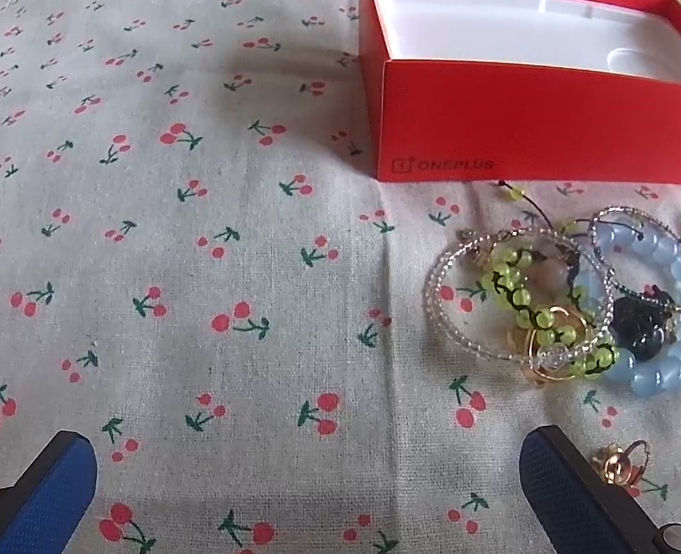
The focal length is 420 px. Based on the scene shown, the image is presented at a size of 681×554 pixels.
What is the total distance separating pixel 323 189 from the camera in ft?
0.611

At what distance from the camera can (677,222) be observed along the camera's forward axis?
0.611ft

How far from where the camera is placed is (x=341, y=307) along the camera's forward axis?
0.541 feet

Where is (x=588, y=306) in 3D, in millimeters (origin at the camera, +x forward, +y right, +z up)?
(159, 86, -10)

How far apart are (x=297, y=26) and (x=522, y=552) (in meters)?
0.257

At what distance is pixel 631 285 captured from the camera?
6.75 inches

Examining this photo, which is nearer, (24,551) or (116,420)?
(24,551)

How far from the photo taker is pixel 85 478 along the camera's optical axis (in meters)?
0.098

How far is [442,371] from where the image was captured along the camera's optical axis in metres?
0.155

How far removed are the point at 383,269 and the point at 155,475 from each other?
0.101 metres

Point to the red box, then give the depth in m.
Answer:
(546, 122), 0.171 m

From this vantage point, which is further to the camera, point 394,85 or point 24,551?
point 394,85

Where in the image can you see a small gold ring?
(614, 462)

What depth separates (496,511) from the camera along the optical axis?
128 millimetres

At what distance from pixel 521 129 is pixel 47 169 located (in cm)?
19.9

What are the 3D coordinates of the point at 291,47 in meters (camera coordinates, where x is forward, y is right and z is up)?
(0.235, -0.024, 0.116)

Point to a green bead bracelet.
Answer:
[533,298]

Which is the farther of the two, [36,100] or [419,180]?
[36,100]

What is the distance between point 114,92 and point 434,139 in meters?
0.157

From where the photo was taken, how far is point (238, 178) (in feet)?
0.617
